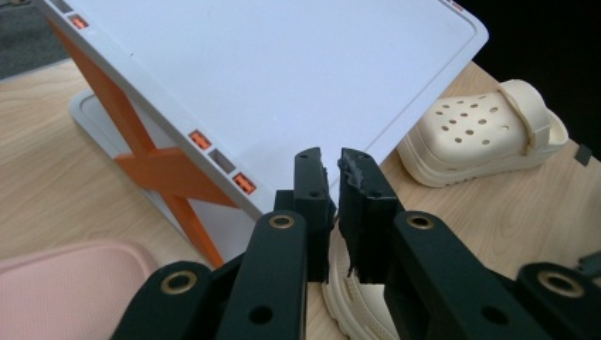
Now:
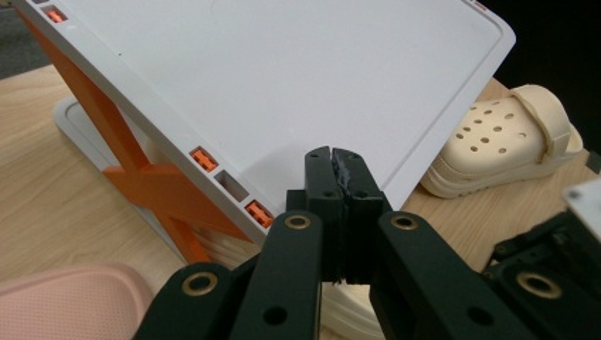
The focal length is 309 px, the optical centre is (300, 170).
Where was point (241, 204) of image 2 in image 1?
[230, 176]
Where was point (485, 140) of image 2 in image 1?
[470, 132]
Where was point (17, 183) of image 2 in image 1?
[39, 169]
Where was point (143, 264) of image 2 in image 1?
[151, 242]
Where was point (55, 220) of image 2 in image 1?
[73, 202]
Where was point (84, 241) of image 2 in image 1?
[98, 221]
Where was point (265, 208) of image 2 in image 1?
[249, 179]
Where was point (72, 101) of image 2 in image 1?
[86, 95]
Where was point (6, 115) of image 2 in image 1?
[27, 108]
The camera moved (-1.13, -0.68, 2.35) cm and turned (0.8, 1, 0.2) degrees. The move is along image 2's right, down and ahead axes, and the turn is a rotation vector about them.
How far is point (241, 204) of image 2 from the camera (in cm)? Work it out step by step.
Match in image 1: (230, 176)
Lens distortion: small
Corrected for the turn = (230, 176) rotated by (-0.8, -1, -0.2) degrees = (224, 181)
Disparity in y = 181 − 204 = -23 px
Pixels from centre = 181 − 170 = 11 px
Depth = (focal length × move down − pixels from centre × move ahead) ÷ disparity = (309 × (-0.68) − 11 × 2.35) ÷ (-23) = (-210.12 − 25.85) ÷ (-23) = -235.97 ÷ (-23) = 10.3 cm
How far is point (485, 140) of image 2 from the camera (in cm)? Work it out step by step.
Match in image 1: (470, 132)
Lens distortion: small
Corrected for the turn = (470, 132) rotated by (-0.8, -1, -0.2) degrees = (463, 136)
Disparity in x = 463 − 485 = -22 px
Pixels from centre = 463 − 300 = 163 px
Depth = (focal length × move right − pixels from centre × move ahead) ÷ disparity = (309 × (-1.13) − 163 × 2.35) ÷ (-22) = (-349.17 − 383.05) ÷ (-22) = -732.22 ÷ (-22) = 33.3 cm
